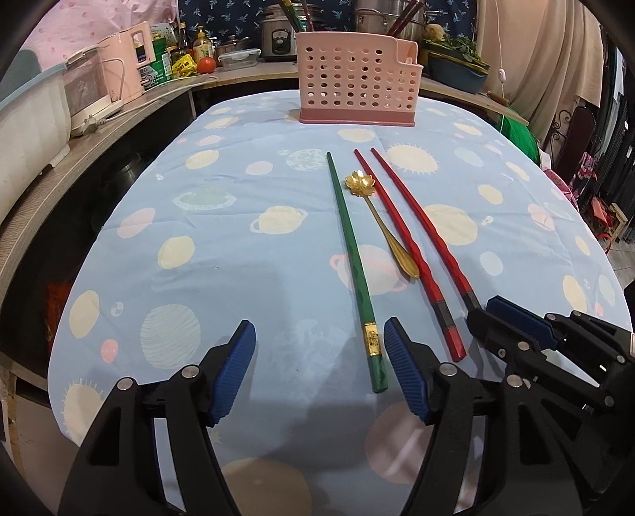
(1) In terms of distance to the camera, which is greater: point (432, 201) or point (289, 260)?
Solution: point (432, 201)
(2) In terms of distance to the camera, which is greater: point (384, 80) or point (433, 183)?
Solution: point (384, 80)
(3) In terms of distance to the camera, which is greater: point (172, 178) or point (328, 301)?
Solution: point (172, 178)
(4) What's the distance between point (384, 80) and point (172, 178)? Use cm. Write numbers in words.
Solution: thirty-one centimetres
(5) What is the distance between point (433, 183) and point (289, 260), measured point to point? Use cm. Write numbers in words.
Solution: seventeen centimetres
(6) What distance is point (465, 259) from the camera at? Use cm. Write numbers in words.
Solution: seventeen centimetres
